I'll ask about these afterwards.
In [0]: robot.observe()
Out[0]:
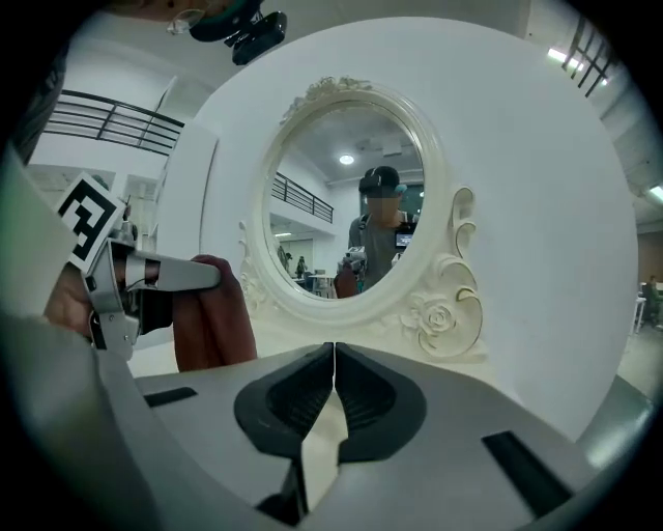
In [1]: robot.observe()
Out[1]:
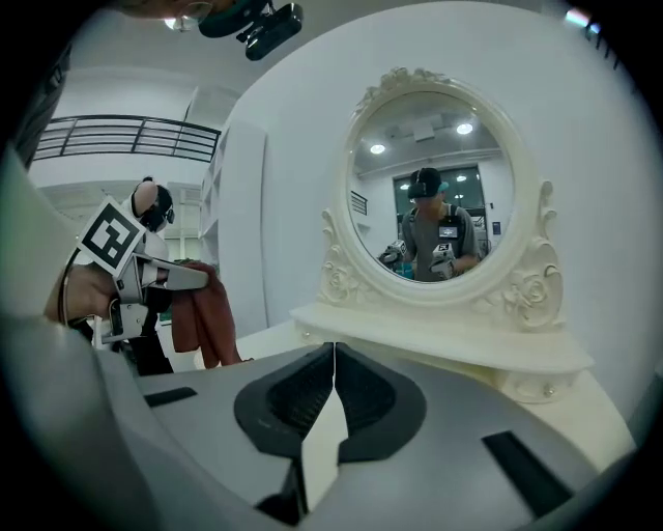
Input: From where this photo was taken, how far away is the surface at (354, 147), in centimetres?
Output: 44.7 cm
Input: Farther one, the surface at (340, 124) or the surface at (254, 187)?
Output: the surface at (254, 187)
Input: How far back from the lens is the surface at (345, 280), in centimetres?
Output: 47.6 cm
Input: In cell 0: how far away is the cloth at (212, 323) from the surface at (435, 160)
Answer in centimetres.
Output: 43.5 cm
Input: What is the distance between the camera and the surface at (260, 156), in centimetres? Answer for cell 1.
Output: 83.2 cm
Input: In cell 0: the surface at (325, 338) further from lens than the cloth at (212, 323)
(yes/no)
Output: yes
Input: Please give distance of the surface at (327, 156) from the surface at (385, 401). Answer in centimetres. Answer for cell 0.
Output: 48.7 cm
